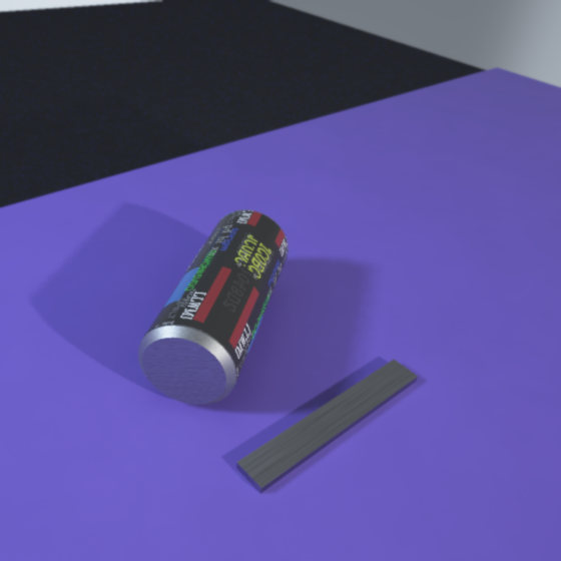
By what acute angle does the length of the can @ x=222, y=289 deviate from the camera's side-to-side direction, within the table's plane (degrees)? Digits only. 77
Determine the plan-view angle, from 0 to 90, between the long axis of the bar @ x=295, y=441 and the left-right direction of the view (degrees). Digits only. 43
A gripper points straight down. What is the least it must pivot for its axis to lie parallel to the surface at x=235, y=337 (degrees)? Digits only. 36
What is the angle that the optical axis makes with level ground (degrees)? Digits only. 35
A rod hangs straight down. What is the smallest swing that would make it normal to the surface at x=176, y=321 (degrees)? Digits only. 17
